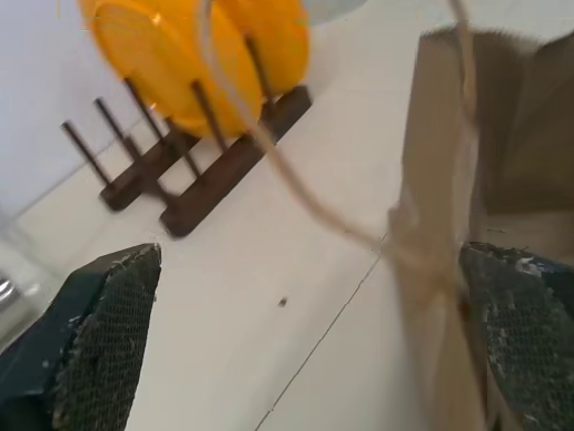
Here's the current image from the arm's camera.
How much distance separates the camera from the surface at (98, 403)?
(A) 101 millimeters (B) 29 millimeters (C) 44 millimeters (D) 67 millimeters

(D) 67 millimeters

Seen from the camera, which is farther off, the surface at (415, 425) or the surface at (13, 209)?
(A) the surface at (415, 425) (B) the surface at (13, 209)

(B) the surface at (13, 209)

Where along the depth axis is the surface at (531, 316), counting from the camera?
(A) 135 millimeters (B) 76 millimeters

(B) 76 millimeters

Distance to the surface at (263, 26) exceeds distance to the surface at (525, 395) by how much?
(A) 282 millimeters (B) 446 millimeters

(A) 282 millimeters

